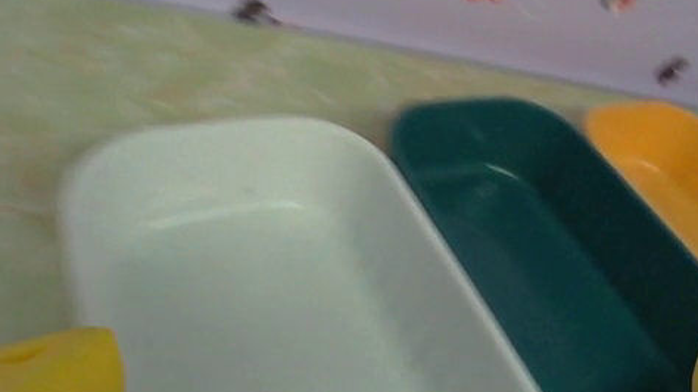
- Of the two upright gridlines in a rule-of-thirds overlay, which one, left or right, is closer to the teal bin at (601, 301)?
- right
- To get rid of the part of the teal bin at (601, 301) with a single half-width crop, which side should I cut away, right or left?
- right
